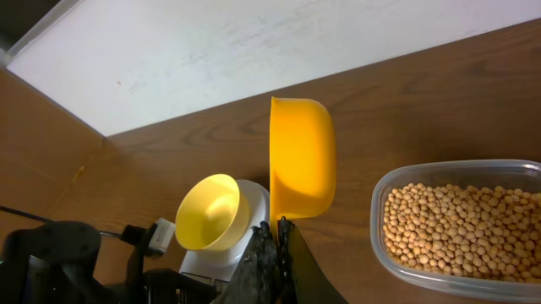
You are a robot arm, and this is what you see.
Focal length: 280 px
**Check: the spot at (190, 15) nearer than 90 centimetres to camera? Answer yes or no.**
Yes.

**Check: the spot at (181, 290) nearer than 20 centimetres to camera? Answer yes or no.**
No.

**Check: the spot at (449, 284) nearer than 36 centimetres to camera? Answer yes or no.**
Yes.

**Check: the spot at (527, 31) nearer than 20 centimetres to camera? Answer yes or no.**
No.

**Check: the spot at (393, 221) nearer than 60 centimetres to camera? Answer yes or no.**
Yes.

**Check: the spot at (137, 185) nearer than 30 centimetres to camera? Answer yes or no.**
No.

